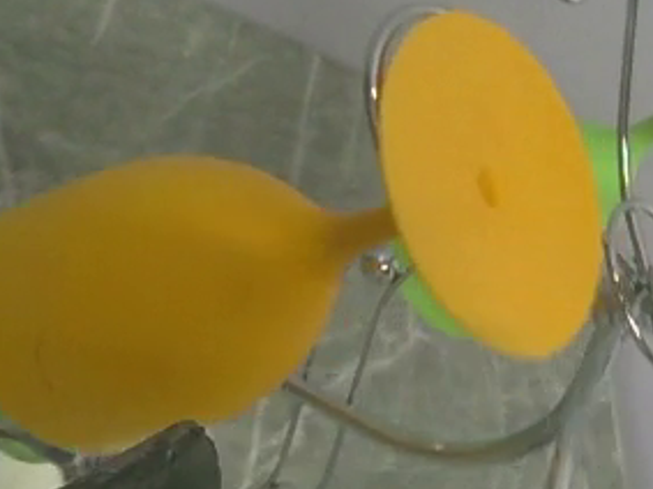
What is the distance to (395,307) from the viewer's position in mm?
689

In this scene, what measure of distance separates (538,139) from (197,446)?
0.120 meters

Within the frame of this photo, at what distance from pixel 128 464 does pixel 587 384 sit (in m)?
0.215

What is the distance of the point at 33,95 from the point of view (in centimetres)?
55.3

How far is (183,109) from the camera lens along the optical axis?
619 millimetres

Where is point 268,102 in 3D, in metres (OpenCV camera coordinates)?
(-0.034, -0.091, 0.670)

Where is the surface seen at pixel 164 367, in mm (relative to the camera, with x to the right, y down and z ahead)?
(-39, 31, 258)

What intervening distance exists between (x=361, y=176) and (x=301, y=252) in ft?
1.542

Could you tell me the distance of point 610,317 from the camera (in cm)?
28.8

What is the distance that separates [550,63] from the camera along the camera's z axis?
747 mm

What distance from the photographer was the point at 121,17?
0.610 m

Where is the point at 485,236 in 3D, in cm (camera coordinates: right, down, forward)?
(3.4, -0.2, 21.0)

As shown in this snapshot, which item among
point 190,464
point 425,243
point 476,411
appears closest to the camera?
point 190,464

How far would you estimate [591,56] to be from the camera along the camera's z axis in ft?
2.425

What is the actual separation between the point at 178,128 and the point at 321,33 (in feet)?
0.480

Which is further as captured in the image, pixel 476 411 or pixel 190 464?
pixel 476 411

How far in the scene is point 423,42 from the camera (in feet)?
0.664

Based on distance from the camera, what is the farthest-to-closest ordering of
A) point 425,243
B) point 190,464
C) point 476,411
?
point 476,411 > point 425,243 > point 190,464

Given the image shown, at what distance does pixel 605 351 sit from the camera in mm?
300

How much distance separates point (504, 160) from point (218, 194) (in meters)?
0.075

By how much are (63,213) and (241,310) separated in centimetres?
5.9

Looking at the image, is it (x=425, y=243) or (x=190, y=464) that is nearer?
(x=190, y=464)
